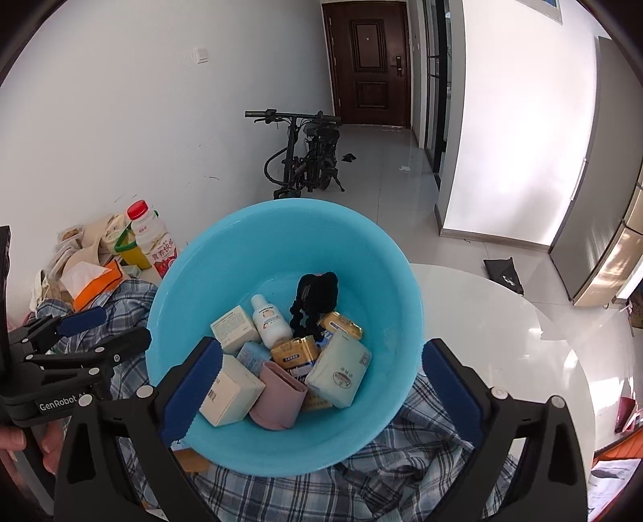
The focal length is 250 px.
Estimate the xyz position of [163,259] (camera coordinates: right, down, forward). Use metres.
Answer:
(-0.288, -0.018, 0.388)

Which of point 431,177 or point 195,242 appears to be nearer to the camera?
point 195,242

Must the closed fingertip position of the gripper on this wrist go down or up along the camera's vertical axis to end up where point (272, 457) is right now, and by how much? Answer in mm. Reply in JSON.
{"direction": "down", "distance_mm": 119}

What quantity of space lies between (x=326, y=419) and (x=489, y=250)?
1.654 metres

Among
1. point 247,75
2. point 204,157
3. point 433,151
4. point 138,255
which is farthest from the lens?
point 433,151

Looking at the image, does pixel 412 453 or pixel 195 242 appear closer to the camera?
pixel 412 453

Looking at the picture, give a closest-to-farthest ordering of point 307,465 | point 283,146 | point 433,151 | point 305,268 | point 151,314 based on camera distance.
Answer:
point 307,465
point 151,314
point 305,268
point 283,146
point 433,151

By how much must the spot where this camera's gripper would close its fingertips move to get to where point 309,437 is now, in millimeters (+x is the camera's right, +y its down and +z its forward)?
(-12, 124, 68)

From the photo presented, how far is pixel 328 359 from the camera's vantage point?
24.5 cm

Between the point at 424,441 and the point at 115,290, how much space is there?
21.43 inches

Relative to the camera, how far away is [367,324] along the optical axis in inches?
11.86

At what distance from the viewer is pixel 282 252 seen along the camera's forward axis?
0.337m

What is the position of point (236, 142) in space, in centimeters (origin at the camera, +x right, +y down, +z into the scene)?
(-49.6, -75.4, 127.1)

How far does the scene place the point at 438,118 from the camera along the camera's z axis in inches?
69.99

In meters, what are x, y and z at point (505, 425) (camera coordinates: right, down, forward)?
(0.056, 0.047, 0.047)

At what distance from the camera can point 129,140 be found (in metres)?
0.594

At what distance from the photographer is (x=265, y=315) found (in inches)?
12.05

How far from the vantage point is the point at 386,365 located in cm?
20.9

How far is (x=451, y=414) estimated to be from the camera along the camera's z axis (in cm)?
7.4

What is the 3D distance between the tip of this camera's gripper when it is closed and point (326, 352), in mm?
133

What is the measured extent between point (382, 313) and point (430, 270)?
8.11 inches

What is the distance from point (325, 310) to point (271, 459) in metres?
0.187

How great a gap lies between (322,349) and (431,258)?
1332 millimetres

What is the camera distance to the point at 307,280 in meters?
0.330

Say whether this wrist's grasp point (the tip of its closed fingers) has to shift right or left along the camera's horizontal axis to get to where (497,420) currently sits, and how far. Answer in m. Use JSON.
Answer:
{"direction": "right", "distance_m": 0.053}

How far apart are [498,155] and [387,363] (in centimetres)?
143.8

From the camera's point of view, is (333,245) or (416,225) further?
(416,225)
